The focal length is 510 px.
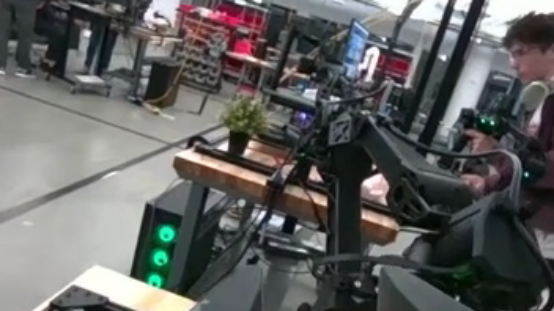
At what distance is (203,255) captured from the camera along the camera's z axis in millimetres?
2281

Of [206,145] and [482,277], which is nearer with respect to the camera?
[482,277]

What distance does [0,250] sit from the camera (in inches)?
95.56

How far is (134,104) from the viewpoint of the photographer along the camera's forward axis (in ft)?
19.64

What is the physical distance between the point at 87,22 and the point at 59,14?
0.29 meters

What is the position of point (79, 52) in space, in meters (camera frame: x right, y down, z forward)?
(-2.261, -1.168, 5.992)

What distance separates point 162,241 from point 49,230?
2.908 ft

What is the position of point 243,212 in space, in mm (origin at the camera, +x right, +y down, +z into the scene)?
(-164, 284, 2486)

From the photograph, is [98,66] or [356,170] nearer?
[356,170]

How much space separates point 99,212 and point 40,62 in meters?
3.23

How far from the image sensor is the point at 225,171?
1667mm

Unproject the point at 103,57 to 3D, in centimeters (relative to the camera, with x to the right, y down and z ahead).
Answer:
(-195.8, -109.6, 589.3)

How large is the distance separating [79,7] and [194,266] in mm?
4224

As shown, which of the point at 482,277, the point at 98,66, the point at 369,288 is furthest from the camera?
the point at 98,66

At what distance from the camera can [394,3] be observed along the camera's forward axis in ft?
16.78

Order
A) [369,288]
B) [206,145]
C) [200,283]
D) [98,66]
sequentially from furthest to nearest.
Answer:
[98,66] → [200,283] → [206,145] → [369,288]

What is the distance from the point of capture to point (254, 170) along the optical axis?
1.76 m

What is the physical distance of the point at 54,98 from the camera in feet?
17.57

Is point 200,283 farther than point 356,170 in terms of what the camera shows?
Yes

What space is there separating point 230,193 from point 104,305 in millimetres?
940

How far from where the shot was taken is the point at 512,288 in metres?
0.43

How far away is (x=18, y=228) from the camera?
267.2 cm

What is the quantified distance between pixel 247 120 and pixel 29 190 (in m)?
1.94
